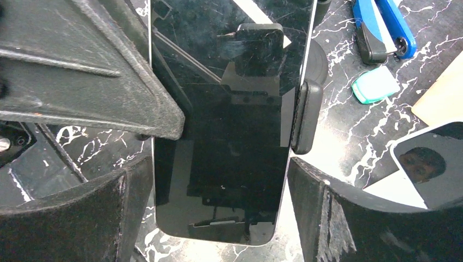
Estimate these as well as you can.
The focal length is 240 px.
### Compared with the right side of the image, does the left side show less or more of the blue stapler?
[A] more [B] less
[B]

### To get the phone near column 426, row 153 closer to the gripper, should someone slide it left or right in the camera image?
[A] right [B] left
[B]

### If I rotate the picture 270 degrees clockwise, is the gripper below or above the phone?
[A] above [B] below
[B]

